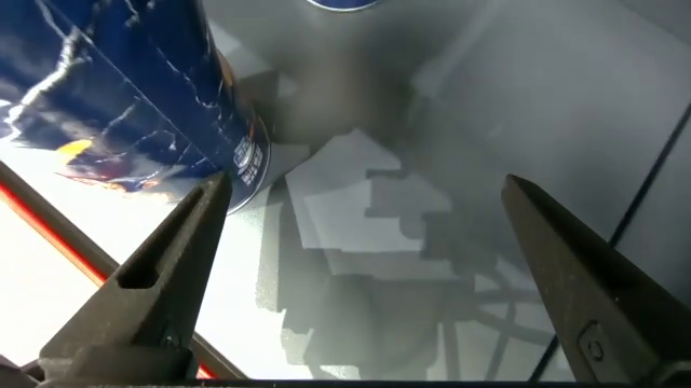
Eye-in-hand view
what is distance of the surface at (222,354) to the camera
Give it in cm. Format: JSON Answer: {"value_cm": 16.0}
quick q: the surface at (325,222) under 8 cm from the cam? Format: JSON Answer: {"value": false}
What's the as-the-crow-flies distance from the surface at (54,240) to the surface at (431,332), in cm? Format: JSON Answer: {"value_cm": 18.5}
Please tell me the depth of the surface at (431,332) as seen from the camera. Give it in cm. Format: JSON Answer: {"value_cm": 16.9}
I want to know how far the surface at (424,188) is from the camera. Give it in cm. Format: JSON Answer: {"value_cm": 18.8}
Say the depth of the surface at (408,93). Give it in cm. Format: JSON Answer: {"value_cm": 20.1}
